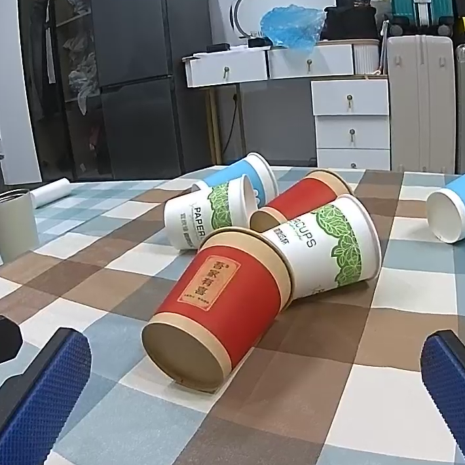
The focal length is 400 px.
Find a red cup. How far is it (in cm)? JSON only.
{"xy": [235, 286], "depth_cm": 23.5}
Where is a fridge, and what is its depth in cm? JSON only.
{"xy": [151, 20], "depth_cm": 191.4}
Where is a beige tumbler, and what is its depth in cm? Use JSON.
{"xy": [9, 212], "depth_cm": 55.0}
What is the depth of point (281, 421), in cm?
19.9
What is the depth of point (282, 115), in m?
2.26
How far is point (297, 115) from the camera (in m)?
2.22
